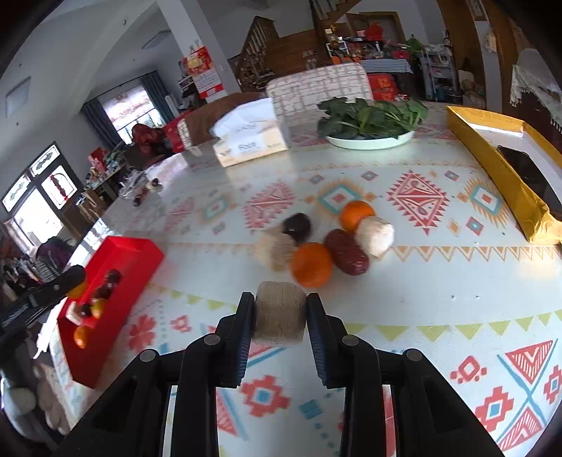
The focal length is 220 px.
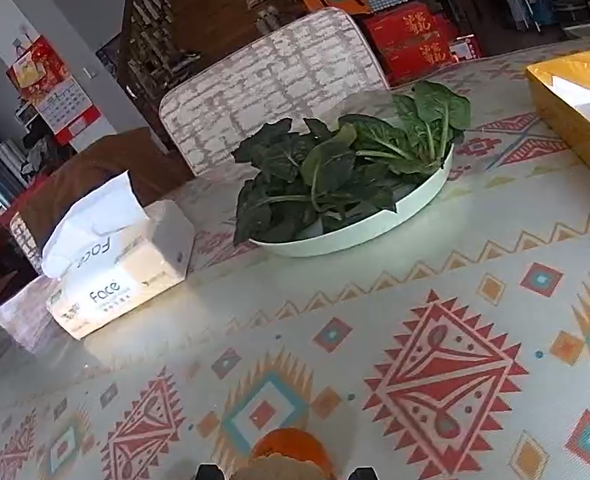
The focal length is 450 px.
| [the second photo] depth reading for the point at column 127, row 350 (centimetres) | 34.2 |
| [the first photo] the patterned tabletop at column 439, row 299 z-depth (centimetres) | 12.2 |
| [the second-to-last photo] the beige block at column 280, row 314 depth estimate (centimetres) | 10.7 |
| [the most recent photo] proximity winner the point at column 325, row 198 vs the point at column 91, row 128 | point at column 325, row 198 |
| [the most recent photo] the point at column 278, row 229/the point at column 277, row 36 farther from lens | point at column 277, row 36 |
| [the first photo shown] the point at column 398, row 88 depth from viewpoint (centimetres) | 207.3 |
